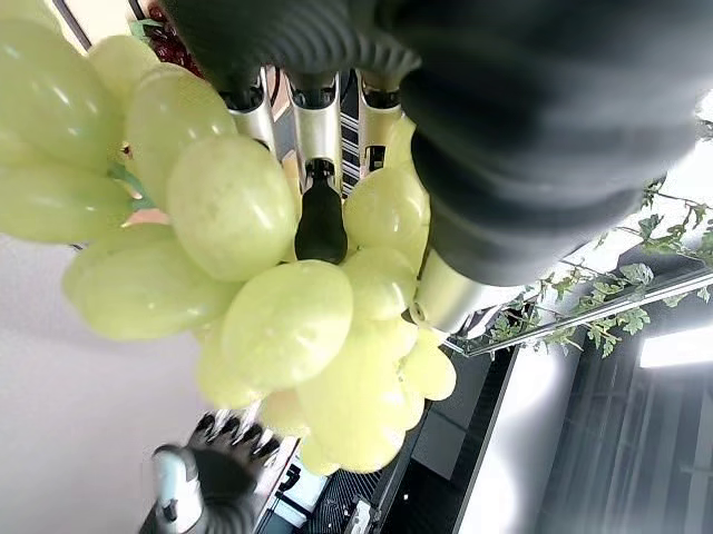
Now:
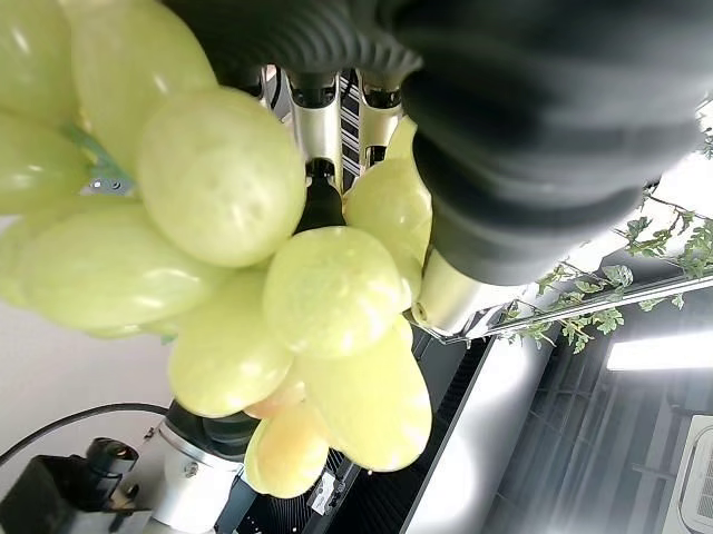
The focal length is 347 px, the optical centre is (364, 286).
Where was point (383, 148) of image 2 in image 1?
on the gripper
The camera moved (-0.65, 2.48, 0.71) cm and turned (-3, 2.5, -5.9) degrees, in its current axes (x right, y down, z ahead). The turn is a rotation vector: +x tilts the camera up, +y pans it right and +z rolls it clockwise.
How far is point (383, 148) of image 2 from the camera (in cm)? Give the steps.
Match in image 1: it moves with the camera, so can't triangulate
Estimated depth ≈ 13.9 cm
